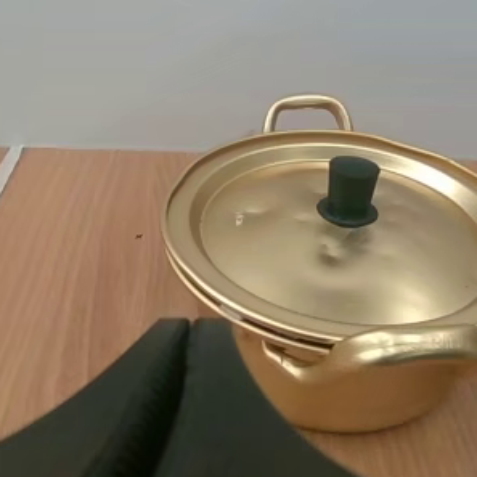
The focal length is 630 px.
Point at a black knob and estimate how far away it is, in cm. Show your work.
Pixel: (347, 207)
Edges: (346, 227), (351, 156)
Size in the image = sqrt((351 - 346)^2 + (227 - 156)^2) = 71 px
Physical size ≈ 3.2 cm
Depth = focal length * physical size / size in the image = 630 * 3.2 / 71 = 28.4 cm
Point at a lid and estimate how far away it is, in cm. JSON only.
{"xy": [322, 236], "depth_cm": 26.8}
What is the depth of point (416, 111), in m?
0.482
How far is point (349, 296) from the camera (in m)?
0.243
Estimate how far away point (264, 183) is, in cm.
31.5
